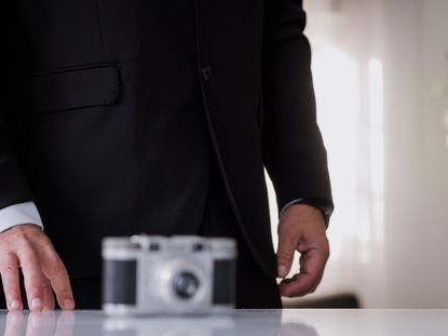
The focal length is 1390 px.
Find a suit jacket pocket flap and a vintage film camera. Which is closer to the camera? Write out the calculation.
Suit jacket pocket flap: at (69, 89), depth ≈ 176.2 cm
Vintage film camera: at (168, 274), depth ≈ 127.2 cm
Depths: 127.2 < 176.2
Answer: vintage film camera
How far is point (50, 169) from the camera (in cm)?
179.2
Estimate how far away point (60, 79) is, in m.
1.761
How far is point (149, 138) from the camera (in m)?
1.779
